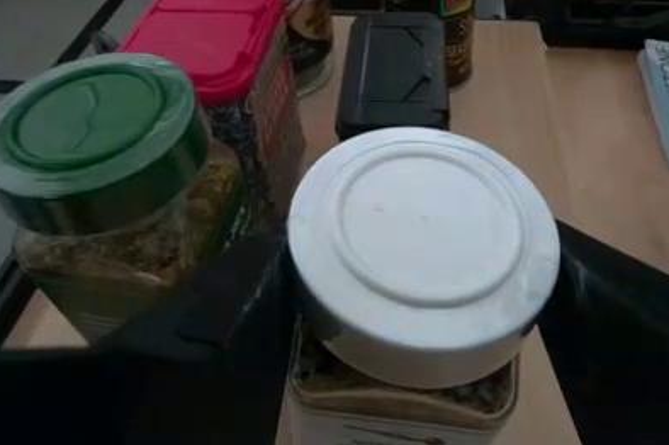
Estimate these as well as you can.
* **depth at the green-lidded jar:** 10.3 cm
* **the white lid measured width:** 4.4 cm
